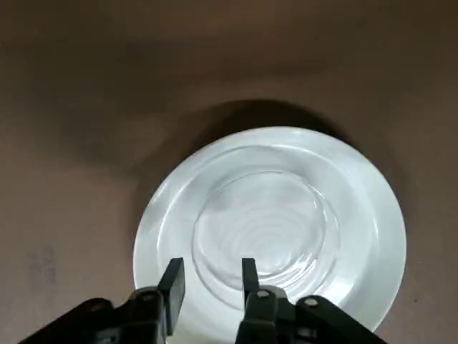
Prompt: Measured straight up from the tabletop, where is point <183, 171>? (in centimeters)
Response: 1.7 cm.

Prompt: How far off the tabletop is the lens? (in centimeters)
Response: 18.6 cm.

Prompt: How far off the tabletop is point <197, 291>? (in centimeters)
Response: 0.0 cm.

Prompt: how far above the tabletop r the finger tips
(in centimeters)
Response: 4.3 cm.

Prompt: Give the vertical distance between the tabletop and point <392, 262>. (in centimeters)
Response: 1.6 cm.

